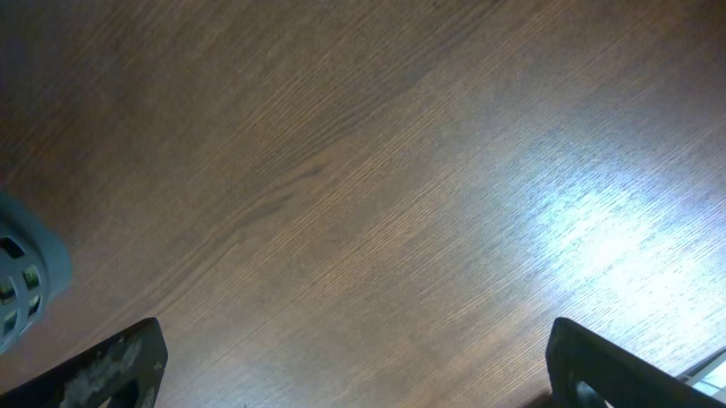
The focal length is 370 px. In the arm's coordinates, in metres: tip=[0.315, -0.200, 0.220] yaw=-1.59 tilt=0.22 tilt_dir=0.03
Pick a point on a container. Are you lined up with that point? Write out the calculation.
Container: pixel (23, 272)
Going straight down, the gripper lands at: (364, 187)
Offset right in the image ≈ -0.270 m
Offset up in the image ≈ -0.061 m
Image right, in the arm's axes = (cos(yaw), sin(yaw)) = (cos(-1.59), sin(-1.59)) = (-0.019, -1.000)
Image up, in the arm's axes = (-sin(yaw), cos(yaw)) = (1.000, -0.019)
Move = offset right × image right + offset up × image up = -0.270 × (-0.019, -1.000) + (-0.061) × (1.000, -0.019) = (-0.056, 0.271) m
Goal = tip + move = (0.315, -0.200) + (-0.056, 0.271) = (0.259, 0.071) m
Length of the move = √((-0.056)² + 0.271²) = 0.277 m
Lined up (within 0.02 m)? 0.277 ≥ 0.02, so no
